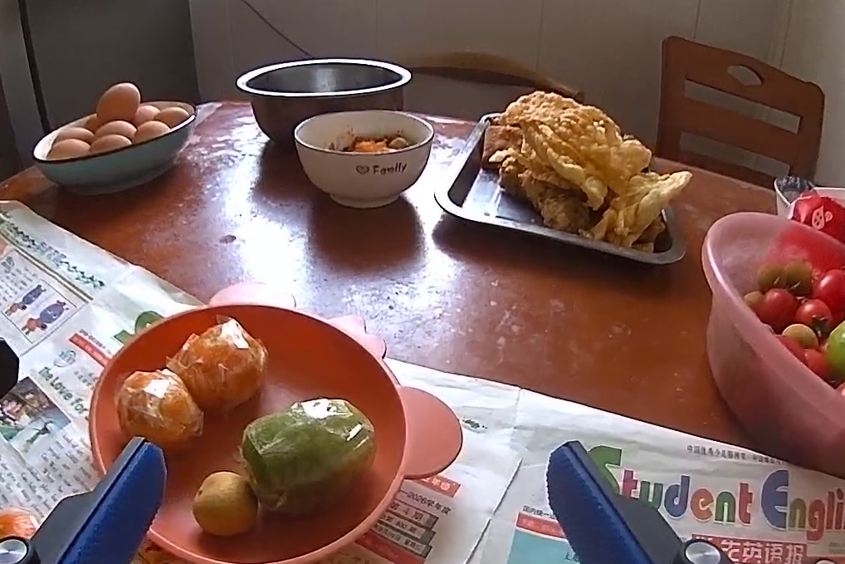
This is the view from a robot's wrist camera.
The white bowl at [359, 179] won't move. To reach it, does the orange plate at [317, 359] go up or down in the image? Answer: Up.
Seen from the camera, does the orange plate at [317, 359] have to move closer or farther to get over to the white bowl at [359, 179]? Answer: Farther.
Looking at the gripper camera image, is the white bowl at [359, 179] wider than 7.6 centimeters? True or false? Answer: True.
